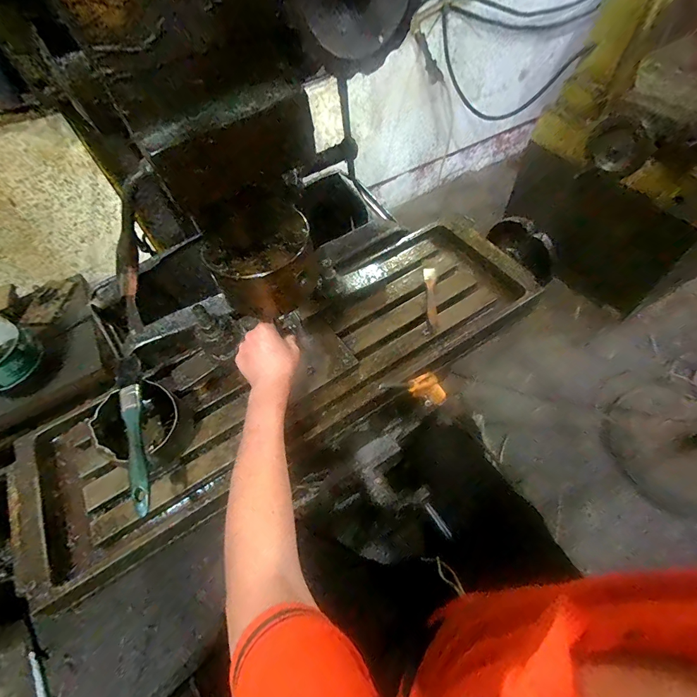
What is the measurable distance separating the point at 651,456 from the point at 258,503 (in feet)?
4.99

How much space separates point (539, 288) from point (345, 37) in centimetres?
48.7

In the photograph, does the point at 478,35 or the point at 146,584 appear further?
the point at 478,35

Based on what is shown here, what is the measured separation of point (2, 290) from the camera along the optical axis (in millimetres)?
1204

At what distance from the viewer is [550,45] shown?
1.87 m

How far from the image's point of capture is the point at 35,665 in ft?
3.63

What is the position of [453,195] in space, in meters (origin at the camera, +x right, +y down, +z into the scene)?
(0.652, -0.956, 2.227)

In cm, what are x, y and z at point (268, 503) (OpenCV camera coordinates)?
(-7.3, 14.2, 32.7)

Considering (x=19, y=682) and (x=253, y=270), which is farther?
(x=19, y=682)

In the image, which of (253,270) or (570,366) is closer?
(253,270)

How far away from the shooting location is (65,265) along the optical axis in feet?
4.67

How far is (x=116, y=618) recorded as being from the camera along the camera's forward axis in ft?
3.92

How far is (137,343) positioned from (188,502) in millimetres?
272

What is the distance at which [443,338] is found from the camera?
1.864 feet

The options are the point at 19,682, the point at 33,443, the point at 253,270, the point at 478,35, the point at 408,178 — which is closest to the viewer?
the point at 253,270

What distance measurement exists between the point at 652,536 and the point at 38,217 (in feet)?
7.84

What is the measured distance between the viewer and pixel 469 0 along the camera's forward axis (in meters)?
1.48

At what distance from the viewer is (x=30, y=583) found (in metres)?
0.43

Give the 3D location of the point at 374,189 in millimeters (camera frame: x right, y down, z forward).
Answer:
(144, -893, 2006)

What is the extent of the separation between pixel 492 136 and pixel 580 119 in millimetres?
809

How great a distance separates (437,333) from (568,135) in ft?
4.92

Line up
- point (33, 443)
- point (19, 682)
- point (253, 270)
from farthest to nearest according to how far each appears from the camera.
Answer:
1. point (19, 682)
2. point (33, 443)
3. point (253, 270)

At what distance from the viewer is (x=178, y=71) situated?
0.22 meters
